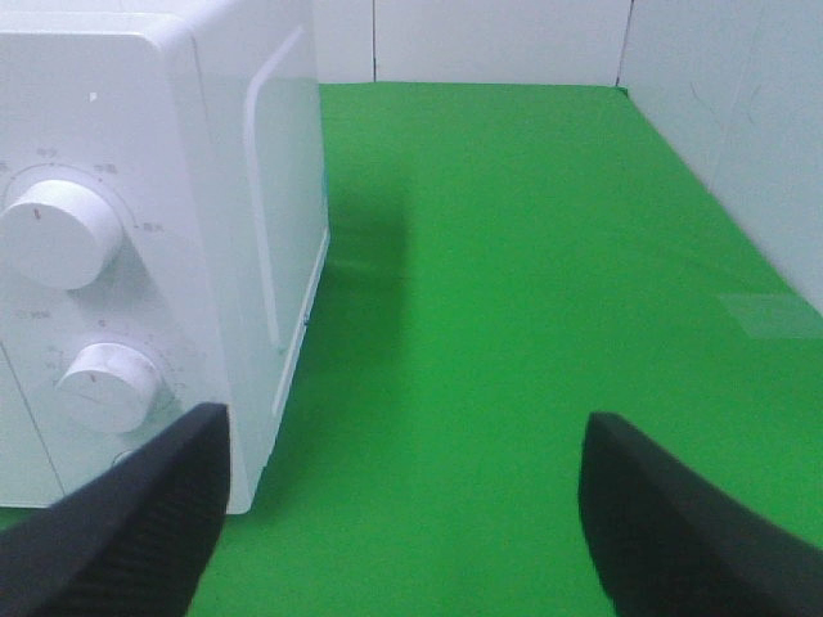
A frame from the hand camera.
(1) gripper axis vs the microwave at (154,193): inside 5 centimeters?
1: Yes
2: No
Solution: 2: No
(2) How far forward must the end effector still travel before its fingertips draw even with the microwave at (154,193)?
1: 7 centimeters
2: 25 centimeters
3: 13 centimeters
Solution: 3: 13 centimeters
